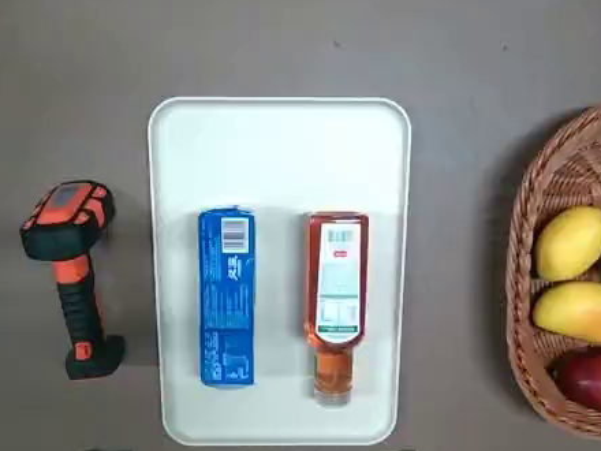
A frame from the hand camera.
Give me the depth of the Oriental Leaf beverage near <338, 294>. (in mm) 513
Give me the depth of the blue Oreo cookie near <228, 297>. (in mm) 517
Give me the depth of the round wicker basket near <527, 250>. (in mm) 507
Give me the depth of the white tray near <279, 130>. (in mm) 537
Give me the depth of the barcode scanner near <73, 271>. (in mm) 488
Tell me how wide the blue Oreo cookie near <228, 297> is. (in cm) 5.2
